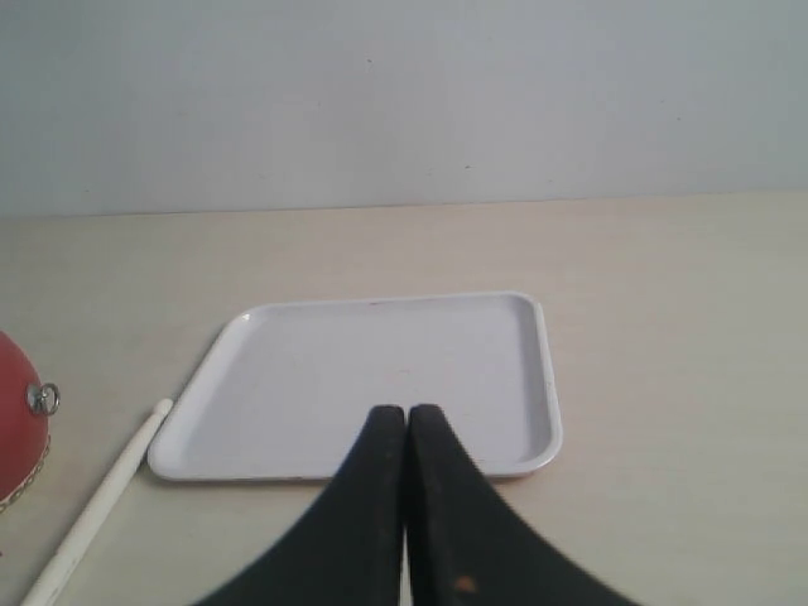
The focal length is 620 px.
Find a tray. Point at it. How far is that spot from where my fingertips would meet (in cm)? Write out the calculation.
Where the fingertips would meet: at (409, 452), depth ≈ 12.0 cm
Tray: at (275, 403), depth ≈ 43.9 cm
Ahead = object depth - fingertip depth = 43.9 - 12.0 = 31.9 cm
Right of the fingertips ≈ -9.0 cm
Down from the fingertips ≈ 5.5 cm
Distance = √(ahead² + right² + down²) = √(31.9² + (-9.0)² + 5.5²) = 33.6 cm
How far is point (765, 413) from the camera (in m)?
0.376
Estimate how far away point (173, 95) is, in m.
0.715
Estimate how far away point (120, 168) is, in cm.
78.6
